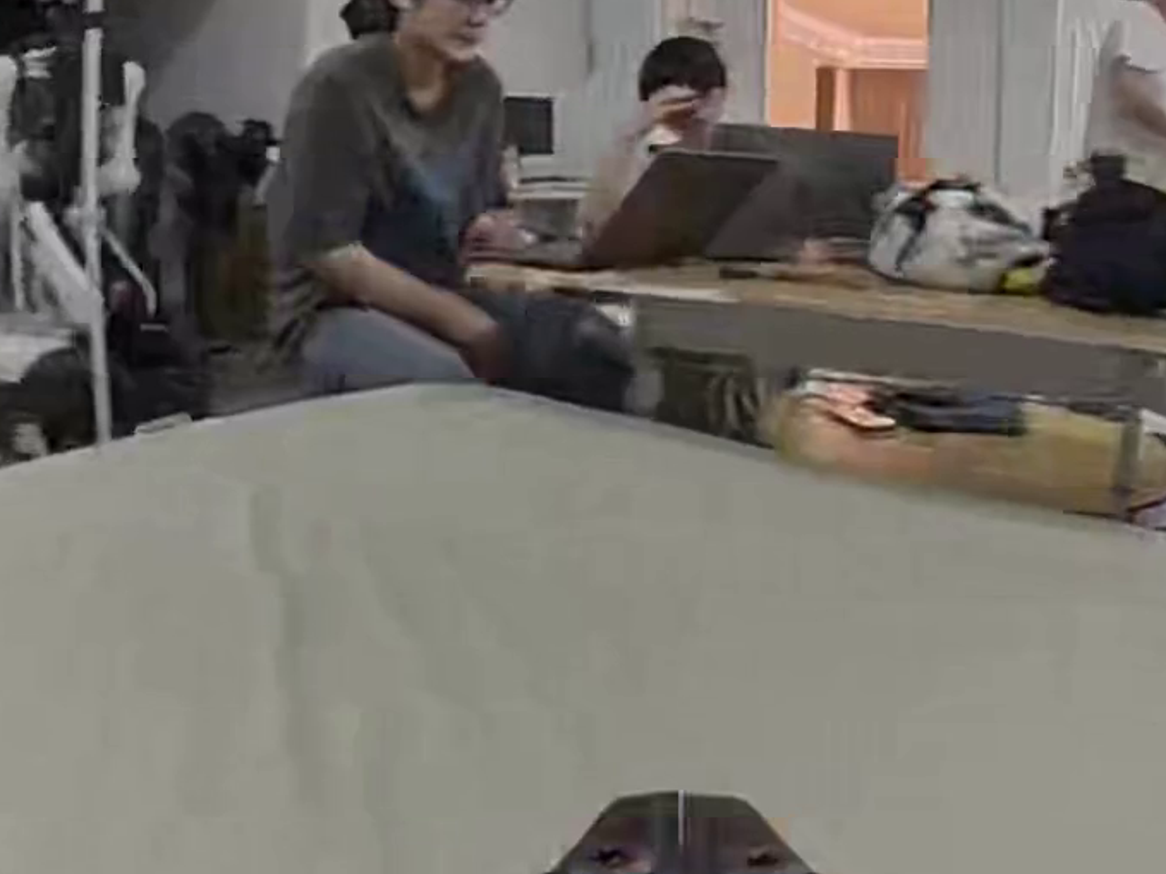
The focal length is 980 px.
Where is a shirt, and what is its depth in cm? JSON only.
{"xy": [375, 172], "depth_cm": 155.8}
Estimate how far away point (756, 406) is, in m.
1.819
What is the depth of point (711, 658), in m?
0.597
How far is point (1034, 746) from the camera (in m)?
0.503
